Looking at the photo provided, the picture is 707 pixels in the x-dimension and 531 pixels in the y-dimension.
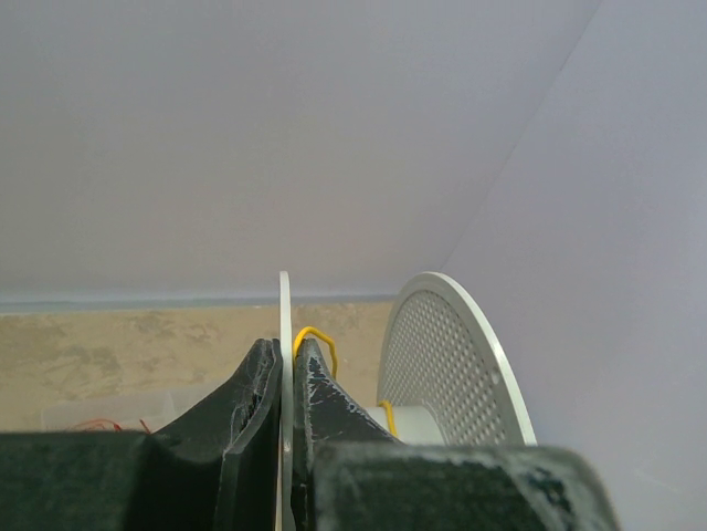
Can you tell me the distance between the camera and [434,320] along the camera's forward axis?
18.5 centimetres

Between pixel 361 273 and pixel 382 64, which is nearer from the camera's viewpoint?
pixel 382 64

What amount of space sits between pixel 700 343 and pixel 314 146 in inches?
24.38

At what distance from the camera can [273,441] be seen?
91 millimetres

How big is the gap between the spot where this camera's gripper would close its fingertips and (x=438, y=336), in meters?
0.062

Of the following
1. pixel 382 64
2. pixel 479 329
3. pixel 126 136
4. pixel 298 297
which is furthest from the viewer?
pixel 298 297

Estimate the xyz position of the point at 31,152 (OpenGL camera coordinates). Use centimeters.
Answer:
(-40.1, 14.1, -55.7)

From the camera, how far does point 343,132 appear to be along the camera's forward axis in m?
0.742

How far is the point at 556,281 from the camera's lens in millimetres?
871

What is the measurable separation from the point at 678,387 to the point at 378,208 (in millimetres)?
536

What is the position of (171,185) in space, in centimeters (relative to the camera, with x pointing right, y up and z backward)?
(-26.5, 11.7, -67.2)

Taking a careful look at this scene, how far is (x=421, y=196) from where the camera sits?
915mm

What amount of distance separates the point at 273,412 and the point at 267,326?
0.754 m

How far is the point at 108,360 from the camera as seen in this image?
0.652 metres

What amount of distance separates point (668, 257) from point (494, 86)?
14.76 inches

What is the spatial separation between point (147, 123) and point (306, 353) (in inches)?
22.78

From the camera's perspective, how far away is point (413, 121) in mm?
789

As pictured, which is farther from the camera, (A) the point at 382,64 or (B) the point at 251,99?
(A) the point at 382,64

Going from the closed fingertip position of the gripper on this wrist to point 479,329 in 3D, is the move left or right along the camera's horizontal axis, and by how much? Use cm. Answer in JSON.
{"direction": "right", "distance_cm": 5.9}

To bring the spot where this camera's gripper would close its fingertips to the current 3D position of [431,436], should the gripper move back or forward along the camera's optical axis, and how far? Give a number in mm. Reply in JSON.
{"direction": "forward", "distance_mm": 30}

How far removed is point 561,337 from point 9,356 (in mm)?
867

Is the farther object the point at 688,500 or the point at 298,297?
the point at 298,297

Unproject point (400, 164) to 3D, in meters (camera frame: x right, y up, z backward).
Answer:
(0.079, 0.176, -0.838)

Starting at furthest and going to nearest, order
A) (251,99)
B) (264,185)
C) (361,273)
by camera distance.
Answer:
1. (361,273)
2. (264,185)
3. (251,99)

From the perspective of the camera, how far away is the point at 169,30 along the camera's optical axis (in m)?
0.541

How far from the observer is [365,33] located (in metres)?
0.652

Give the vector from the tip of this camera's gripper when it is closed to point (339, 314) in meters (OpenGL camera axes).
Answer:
(-0.010, -0.070, -0.791)
